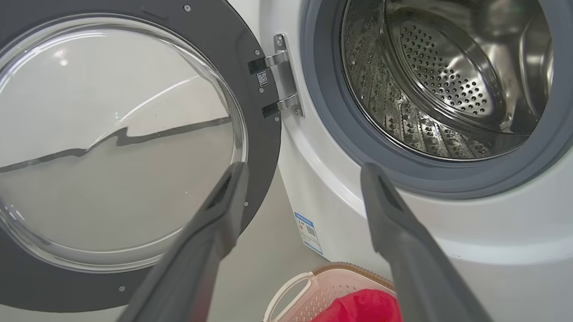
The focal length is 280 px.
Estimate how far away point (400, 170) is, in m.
0.395
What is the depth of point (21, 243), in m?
0.310
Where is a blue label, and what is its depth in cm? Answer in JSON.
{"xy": [308, 232], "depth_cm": 61.6}
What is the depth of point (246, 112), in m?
0.416
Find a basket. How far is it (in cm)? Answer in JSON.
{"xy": [300, 299], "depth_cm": 43.9}
